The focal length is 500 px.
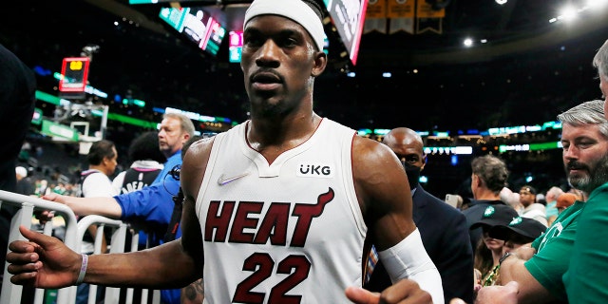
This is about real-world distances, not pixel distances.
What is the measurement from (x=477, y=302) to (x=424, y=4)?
12.5 metres

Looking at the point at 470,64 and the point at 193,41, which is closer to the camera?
the point at 193,41

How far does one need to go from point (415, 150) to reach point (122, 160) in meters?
27.8

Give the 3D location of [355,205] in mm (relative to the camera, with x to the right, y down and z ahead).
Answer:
(180, 186, 1747)

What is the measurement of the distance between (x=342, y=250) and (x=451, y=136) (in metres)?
29.5

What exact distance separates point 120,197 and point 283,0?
6.48 ft

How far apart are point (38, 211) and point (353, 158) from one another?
1.74 m

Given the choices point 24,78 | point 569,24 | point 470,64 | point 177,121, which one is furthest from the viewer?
point 470,64

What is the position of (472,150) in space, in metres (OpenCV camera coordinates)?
(9.85, -0.08, 29.44)

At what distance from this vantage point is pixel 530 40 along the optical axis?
24516 mm

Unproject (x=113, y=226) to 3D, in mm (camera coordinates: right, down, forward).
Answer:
(-1272, 498, 3363)

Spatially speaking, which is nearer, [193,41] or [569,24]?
[193,41]

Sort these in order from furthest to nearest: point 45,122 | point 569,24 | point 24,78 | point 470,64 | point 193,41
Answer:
point 470,64 → point 569,24 → point 45,122 → point 193,41 → point 24,78

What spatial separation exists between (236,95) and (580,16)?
69.0 feet

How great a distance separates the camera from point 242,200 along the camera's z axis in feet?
5.96

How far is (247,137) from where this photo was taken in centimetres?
203

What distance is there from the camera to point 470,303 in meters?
2.93

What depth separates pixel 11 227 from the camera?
231 cm

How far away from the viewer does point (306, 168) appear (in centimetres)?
182

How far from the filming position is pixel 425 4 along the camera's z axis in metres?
13.2

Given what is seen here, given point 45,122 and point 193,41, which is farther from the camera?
point 45,122

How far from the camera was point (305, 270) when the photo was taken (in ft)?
5.67

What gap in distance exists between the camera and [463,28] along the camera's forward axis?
22953 millimetres
